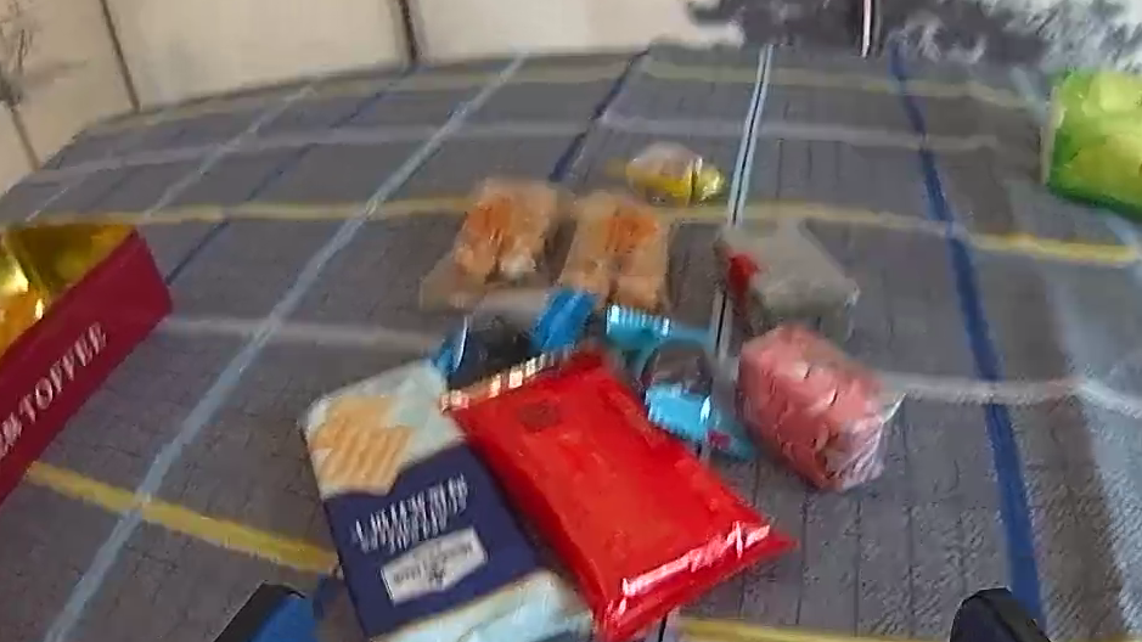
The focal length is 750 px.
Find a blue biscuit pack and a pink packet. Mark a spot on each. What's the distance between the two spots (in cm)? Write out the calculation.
Blue biscuit pack: pixel (429, 535), depth ≈ 21.0 cm
Pink packet: pixel (813, 407), depth ≈ 21.9 cm
Offset in the image plane ≈ 11.9 cm
Depth offset = 21.9 − 21.0 = 0.9 cm
Total distance = √(offset in the image plane² + depth offset²) = √(11.9² + 0.9²) = 11.9 cm
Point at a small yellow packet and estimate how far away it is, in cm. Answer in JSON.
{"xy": [675, 176], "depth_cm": 34.7}
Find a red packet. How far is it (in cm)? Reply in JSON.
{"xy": [618, 499], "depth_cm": 21.4}
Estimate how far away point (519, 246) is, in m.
0.33
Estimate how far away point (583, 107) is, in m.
0.49
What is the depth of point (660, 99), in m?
0.49
